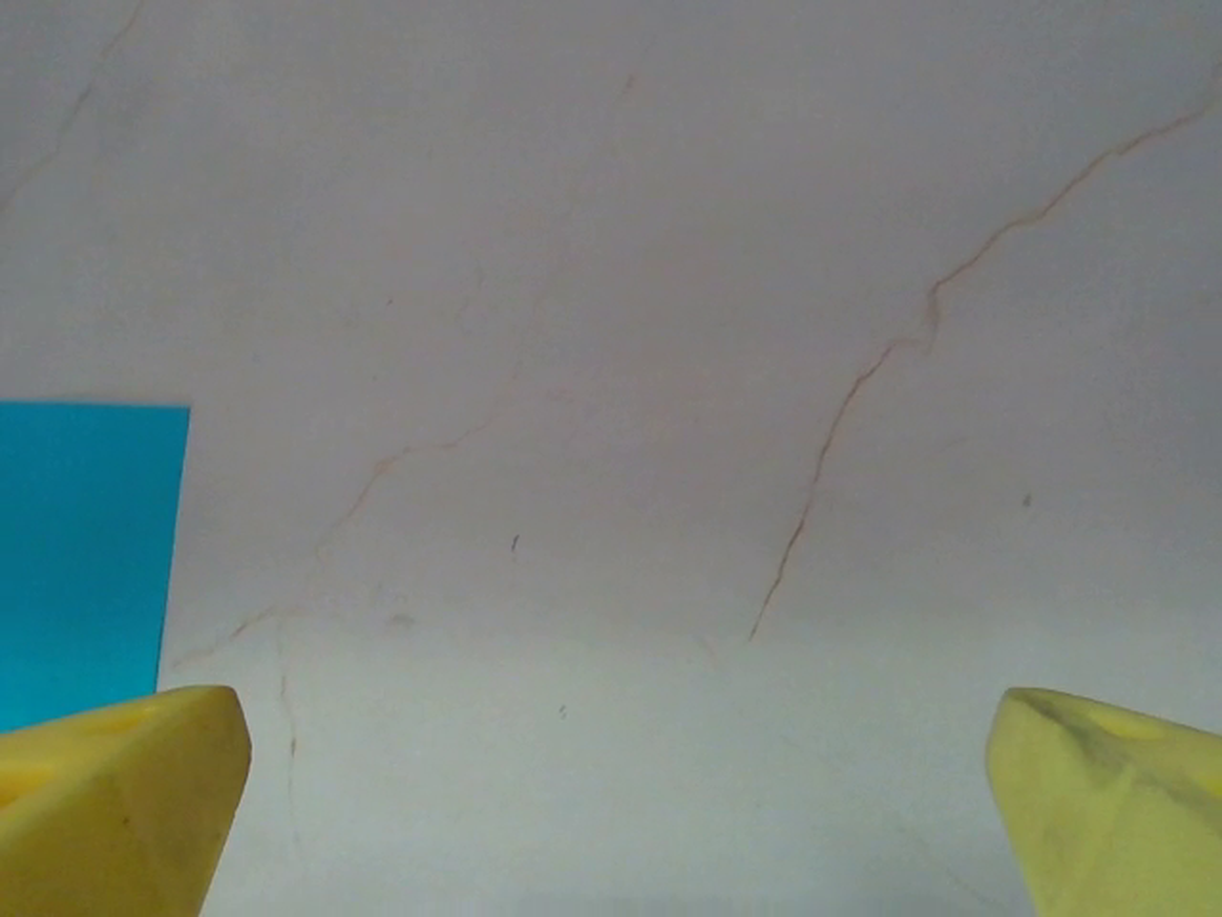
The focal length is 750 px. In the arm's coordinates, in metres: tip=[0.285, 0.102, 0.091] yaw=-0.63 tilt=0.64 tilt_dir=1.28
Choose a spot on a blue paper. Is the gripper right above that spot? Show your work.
Blue paper: pixel (90, 472)
Spot straight below the gripper: (701, 651)
Error right in the picture ~ -0.180 m
Error up in the picture ~ 0.045 m
Picture right, in the arm's axes = (cos(yaw), sin(yaw)) = (cos(-0.63), sin(-0.63)) = (0.808, -0.589)
Picture up, in the arm's axes = (-sin(yaw), cos(yaw)) = (0.589, 0.808)
Move = error right * picture right + error up * picture up = -0.180 * (0.808, -0.589) + 0.045 * (0.589, 0.808) = (-0.119, 0.142) m
New position = tip + move = (0.285, 0.102) + (-0.119, 0.142) = (0.166, 0.244) m
Distance to move = sqrt((-0.119)**2 + 0.142**2) = 0.185 m
Lined up (within 0.02 m)? 0.185 >= 0.02, so no
